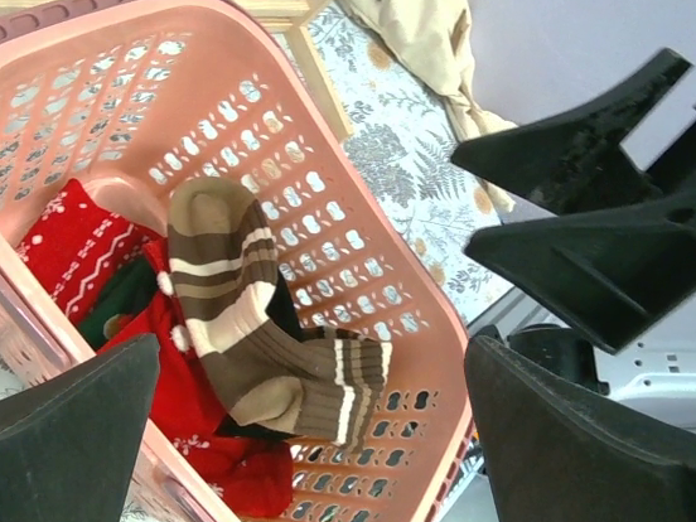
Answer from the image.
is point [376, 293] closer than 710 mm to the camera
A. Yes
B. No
A. Yes
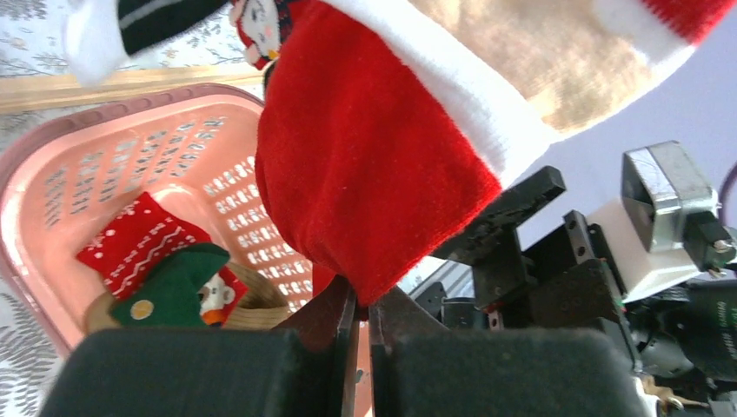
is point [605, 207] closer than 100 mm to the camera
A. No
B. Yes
A. No
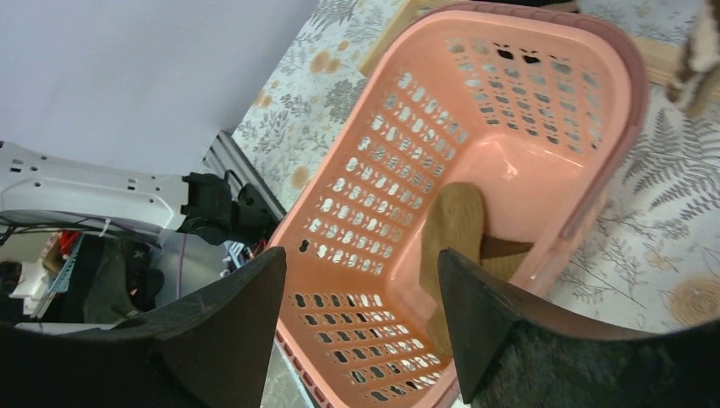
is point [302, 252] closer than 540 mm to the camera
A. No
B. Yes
B. Yes
